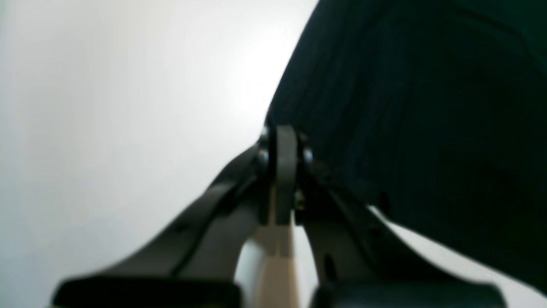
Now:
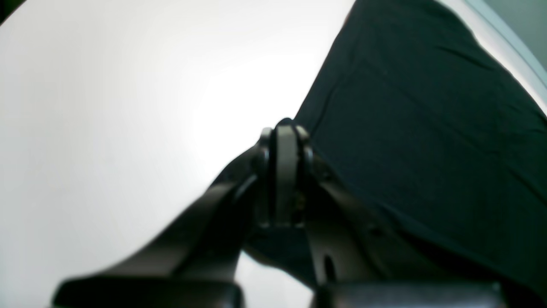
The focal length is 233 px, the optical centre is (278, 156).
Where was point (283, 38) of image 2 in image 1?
out of view
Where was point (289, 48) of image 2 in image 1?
out of view
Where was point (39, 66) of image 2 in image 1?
out of view
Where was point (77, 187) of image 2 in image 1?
out of view
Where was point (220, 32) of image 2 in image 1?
out of view
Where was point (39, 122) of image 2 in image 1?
out of view
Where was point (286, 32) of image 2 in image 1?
out of view
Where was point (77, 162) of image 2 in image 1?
out of view
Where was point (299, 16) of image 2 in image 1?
out of view
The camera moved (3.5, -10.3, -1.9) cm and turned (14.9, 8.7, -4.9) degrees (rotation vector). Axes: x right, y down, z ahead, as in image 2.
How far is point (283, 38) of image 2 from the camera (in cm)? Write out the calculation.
Match in image 1: out of view, so can't triangulate
Depth by eye ≈ 25.2 cm
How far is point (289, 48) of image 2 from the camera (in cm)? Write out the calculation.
Match in image 1: out of view, so can't triangulate
Depth by eye ≈ 24.9 cm
